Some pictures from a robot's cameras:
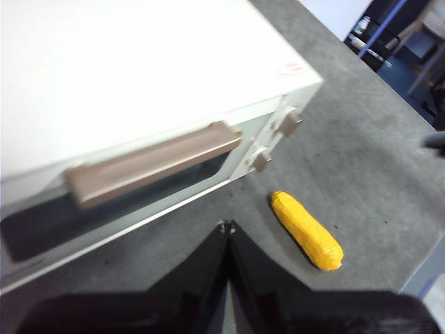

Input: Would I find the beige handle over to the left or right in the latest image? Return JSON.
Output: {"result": "left"}
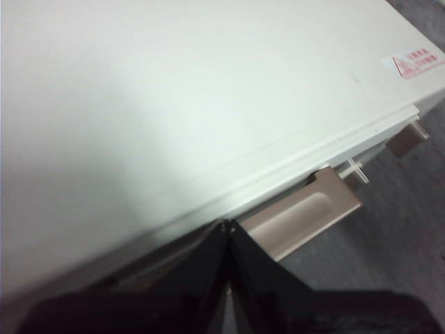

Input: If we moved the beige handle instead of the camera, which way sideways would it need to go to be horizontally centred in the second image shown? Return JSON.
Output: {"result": "left"}
